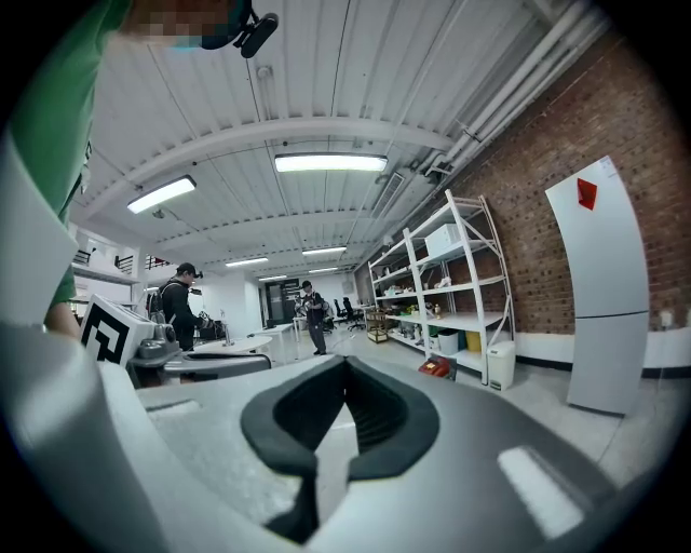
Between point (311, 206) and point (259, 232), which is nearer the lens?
Point (311, 206).
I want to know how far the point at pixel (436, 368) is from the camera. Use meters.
Approximately 1.11 m.
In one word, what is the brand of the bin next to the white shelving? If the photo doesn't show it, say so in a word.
Unknown
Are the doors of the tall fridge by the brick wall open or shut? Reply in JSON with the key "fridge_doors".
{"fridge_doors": "shut"}
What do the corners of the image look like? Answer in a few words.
Black, from a round fisheye view
